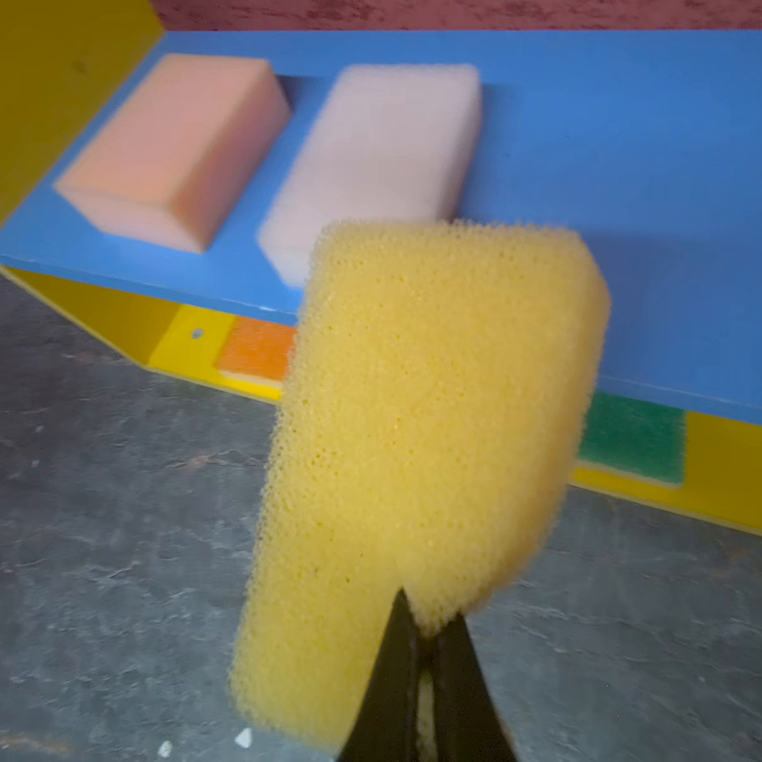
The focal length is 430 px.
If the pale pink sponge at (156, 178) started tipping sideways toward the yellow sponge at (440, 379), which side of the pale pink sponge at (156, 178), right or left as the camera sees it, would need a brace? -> right
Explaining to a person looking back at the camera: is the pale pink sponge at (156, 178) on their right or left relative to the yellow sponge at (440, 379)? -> right
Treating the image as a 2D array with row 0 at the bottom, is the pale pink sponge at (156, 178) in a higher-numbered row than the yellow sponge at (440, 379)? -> yes
